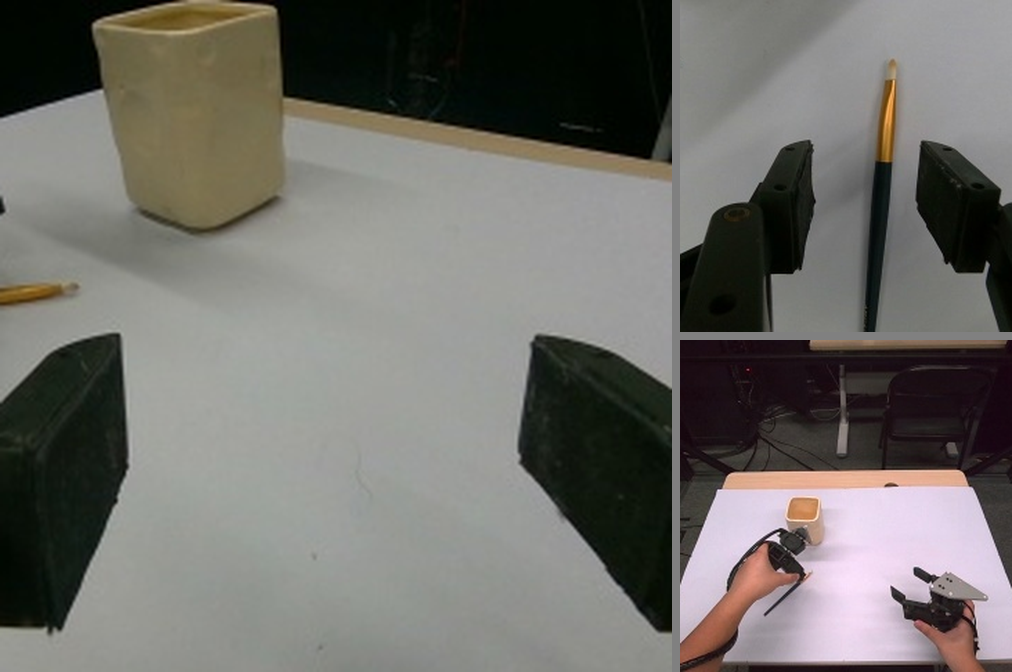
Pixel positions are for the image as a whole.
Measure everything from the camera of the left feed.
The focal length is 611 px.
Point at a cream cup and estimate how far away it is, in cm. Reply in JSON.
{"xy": [194, 113], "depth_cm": 30.6}
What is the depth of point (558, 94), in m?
1.633
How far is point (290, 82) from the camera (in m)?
1.657
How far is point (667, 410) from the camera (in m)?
0.074
